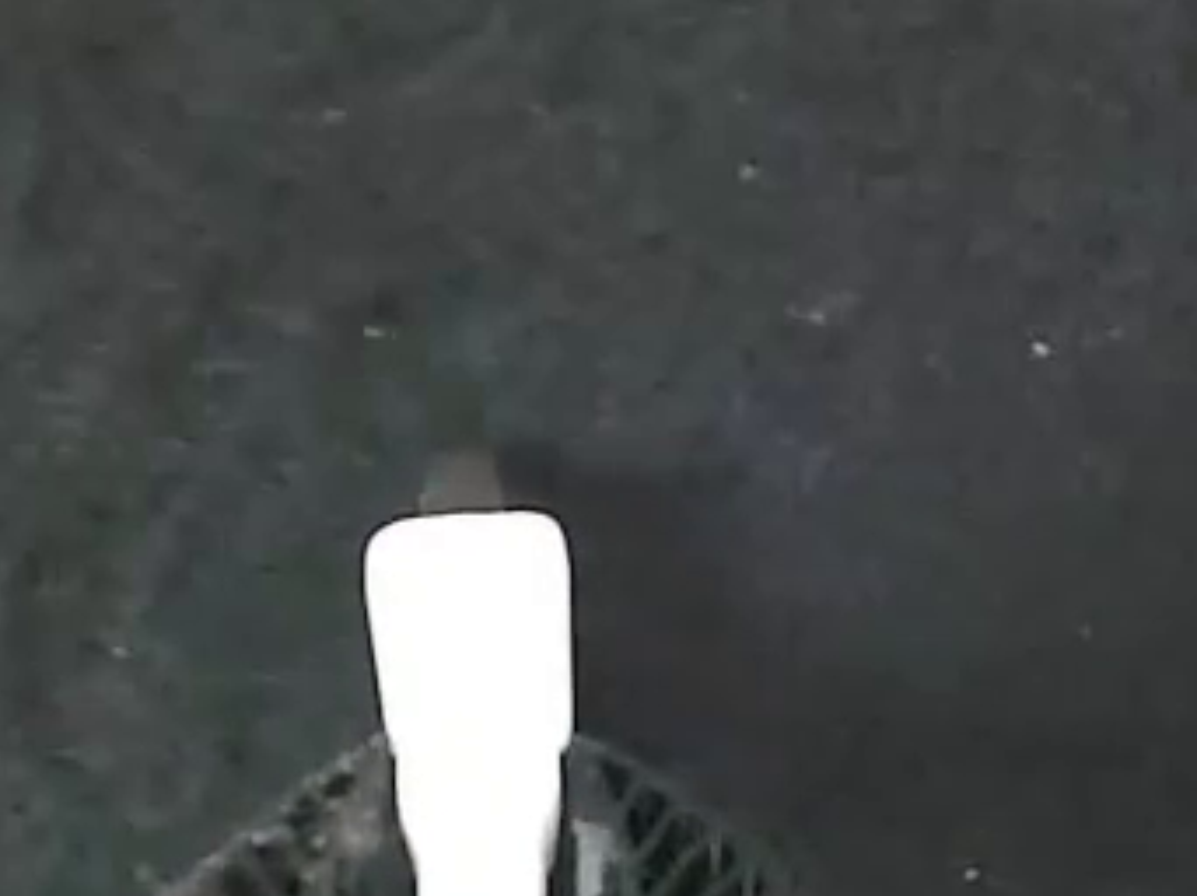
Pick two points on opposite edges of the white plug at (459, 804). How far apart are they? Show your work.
Physical size ≈ 1.2 cm
Opposite edges: (398, 807), (559, 800)
Size in pixels = √((559 − 398)² + (807 − 800)²) = 161 px
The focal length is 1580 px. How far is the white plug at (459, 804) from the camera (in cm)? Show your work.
Distance = focal length × physical size / size in pixels = 1580 × 1.2 / 161 = 11.8 cm
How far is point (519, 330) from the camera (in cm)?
13.4
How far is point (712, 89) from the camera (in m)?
0.13
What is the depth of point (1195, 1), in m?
0.14
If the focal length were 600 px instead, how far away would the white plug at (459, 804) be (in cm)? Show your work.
Distance = focal length × physical size / size in pixels = 600 × 1.2 / 161 = 4.5 cm
